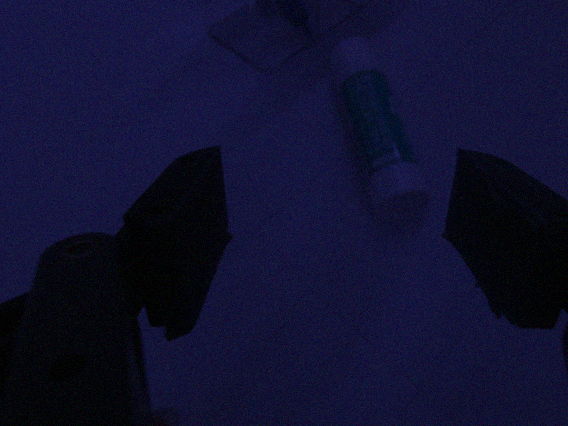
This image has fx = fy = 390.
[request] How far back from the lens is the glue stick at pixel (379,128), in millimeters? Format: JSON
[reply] {"answer_mm": 168}
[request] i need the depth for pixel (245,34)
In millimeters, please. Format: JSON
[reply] {"answer_mm": 240}
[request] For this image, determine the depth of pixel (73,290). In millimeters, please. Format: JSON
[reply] {"answer_mm": 66}
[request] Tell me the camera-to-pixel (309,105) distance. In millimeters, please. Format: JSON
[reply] {"answer_mm": 210}
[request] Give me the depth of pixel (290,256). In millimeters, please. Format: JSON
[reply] {"answer_mm": 168}
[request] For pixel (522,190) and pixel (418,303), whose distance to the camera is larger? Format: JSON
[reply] {"answer": "pixel (418,303)"}
